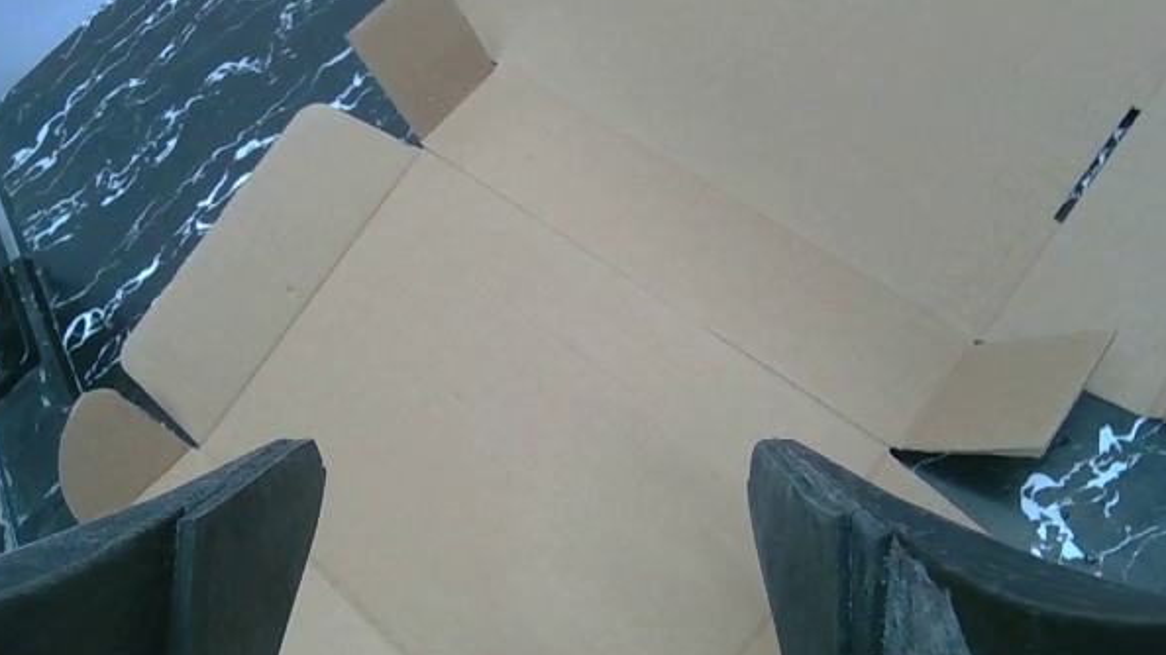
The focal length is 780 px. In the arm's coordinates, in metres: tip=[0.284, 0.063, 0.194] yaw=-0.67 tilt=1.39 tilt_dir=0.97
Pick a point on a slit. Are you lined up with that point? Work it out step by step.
Slit: pixel (1129, 120)
Spot straight below the gripper: (709, 614)
Error right in the picture ≈ 0.193 m
Error up in the picture ≈ 0.178 m
Picture right, in the arm's axes = (cos(yaw), sin(yaw)) = (cos(-0.67), sin(-0.67)) = (0.784, -0.621)
Picture up, in the arm's axes = (-sin(yaw), cos(yaw)) = (0.621, 0.784)
Move = error right · picture right + error up · picture up = 0.193 · (0.784, -0.621) + 0.178 · (0.621, 0.784) = (0.262, 0.020) m
Goal = tip + move = (0.284, 0.063) + (0.262, 0.020) = (0.546, 0.083) m
Length of the move = √(0.262² + 0.020²) = 0.263 m
Lined up (within 0.02 m)? 0.263 ≥ 0.02, so no
